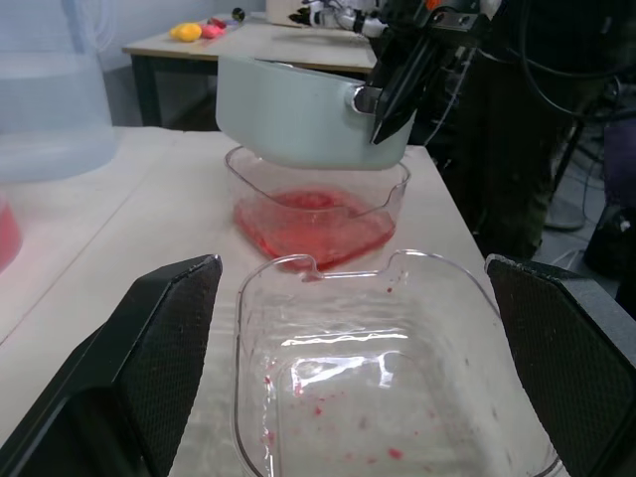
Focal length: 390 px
Input: Determine whether pixel (208,437) is located at a distance greater than 52 centimetres from the camera. (Y/N)
Output: N
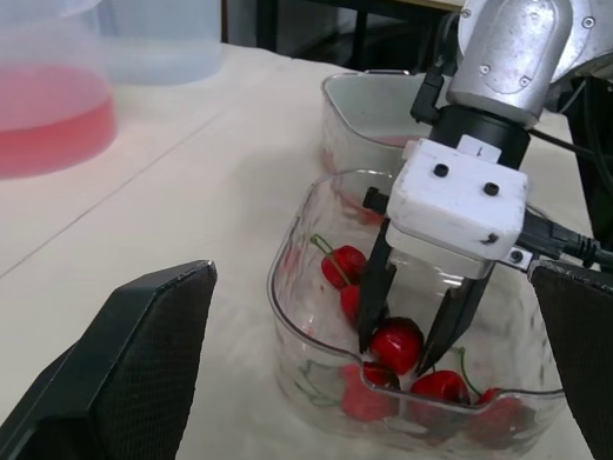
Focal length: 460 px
Input: Determine whether pixel (294,404) is located at a distance greater than 20 centimetres from the camera. (Y/N)
Output: Y
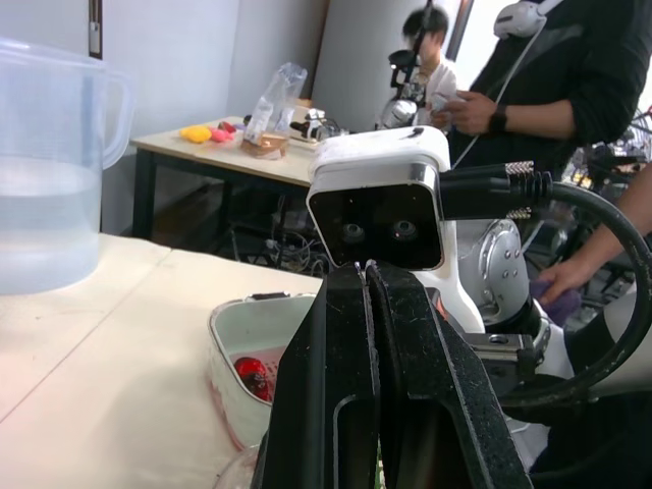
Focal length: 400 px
Input: Determine whether pixel (115,83) is located at a distance greater than 40 centimetres from the camera. (Y/N)
Output: Y
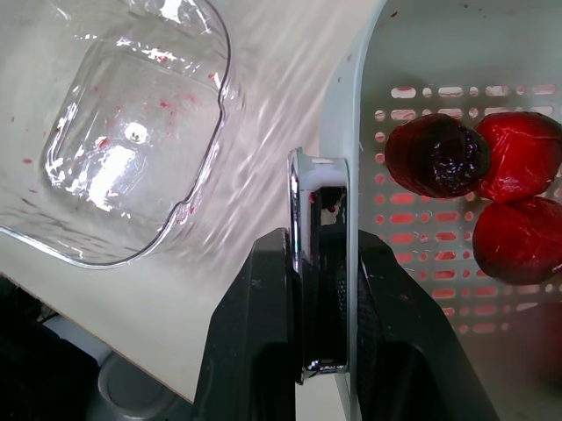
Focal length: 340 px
Input: Determine whether the metal handle at (318,203) is located at a distance greater than 3 centimetres from the camera. (Y/N)
Output: Y
